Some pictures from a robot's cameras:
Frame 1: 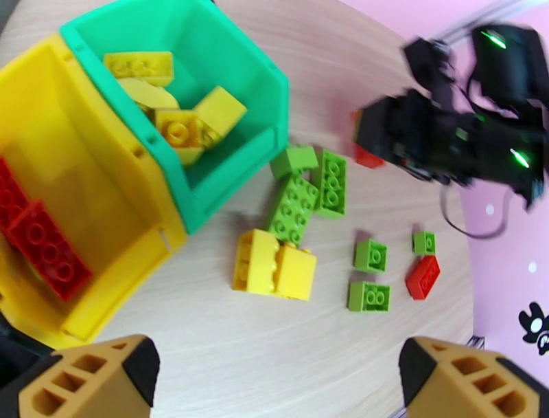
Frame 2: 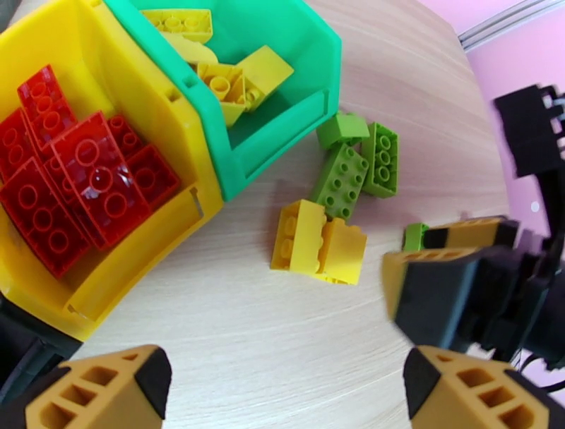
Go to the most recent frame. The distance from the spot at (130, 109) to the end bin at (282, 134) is 0.100 m.
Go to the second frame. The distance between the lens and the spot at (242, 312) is 0.201 m.
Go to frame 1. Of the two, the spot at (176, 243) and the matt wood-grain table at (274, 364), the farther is the matt wood-grain table at (274, 364).
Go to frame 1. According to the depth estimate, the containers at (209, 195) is 0.197 m from the camera.
